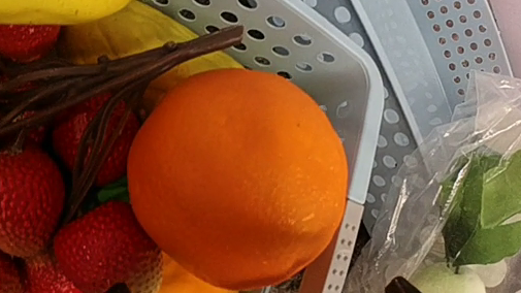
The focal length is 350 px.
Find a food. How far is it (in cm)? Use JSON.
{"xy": [238, 170], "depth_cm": 8.8}
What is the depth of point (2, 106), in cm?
9.5
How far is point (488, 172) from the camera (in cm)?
14.7
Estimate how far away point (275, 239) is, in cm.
9.1
